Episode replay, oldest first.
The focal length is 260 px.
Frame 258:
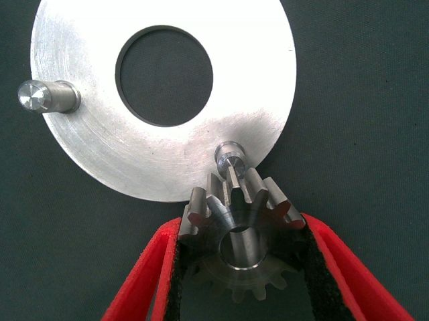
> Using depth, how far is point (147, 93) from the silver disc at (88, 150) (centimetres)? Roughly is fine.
approximately 4 cm
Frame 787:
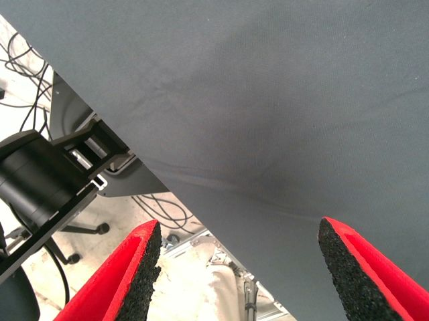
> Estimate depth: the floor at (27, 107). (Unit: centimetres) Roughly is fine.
approximately 122 cm
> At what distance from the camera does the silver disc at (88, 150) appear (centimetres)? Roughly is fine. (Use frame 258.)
approximately 14 cm
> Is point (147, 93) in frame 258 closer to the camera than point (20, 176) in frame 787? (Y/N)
Y
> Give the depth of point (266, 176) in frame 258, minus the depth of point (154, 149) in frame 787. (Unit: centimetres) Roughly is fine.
-9 cm
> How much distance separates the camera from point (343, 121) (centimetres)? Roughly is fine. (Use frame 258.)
approximately 14 cm
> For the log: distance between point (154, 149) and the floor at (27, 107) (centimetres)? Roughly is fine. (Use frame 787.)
approximately 132 cm
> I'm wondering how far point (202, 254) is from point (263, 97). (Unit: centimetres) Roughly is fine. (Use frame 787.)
approximately 143 cm
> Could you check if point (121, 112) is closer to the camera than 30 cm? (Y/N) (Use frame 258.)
Y
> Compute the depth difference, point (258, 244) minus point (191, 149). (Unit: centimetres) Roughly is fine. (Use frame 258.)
approximately -5 cm
